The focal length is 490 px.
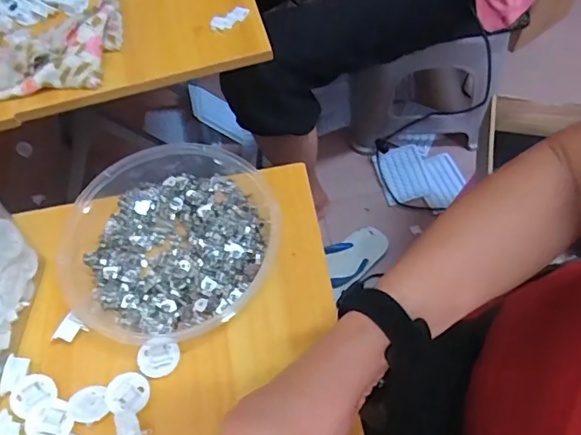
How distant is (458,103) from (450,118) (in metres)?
0.231

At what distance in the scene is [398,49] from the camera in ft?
2.589

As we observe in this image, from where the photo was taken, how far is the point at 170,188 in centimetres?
47.2

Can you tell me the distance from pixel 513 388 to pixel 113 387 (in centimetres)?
30.4

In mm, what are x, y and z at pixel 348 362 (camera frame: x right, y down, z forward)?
(34, 84, 283)

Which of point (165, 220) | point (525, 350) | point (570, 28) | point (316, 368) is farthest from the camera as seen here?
point (570, 28)

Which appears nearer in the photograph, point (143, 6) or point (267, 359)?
point (267, 359)

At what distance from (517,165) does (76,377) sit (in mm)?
381

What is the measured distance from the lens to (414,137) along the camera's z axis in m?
1.091

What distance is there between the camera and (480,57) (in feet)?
2.813

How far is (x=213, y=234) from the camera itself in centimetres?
43.4

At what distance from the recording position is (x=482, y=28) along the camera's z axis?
0.789m

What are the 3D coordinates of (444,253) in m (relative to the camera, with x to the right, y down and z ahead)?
(0.097, 0.023, 0.309)

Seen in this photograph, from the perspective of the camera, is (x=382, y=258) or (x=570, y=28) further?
(x=570, y=28)

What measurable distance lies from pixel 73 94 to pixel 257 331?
1.143ft

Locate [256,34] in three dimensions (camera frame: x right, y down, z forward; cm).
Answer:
(-4.0, -21.6, 58.4)

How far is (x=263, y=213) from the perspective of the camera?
0.442 meters

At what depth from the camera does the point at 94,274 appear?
436mm

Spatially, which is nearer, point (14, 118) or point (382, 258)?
point (14, 118)

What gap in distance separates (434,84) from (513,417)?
35.39 inches

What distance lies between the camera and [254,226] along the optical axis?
1.429ft

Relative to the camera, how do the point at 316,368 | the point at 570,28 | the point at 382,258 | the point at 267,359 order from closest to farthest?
1. the point at 316,368
2. the point at 267,359
3. the point at 382,258
4. the point at 570,28

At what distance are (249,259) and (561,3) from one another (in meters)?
1.115
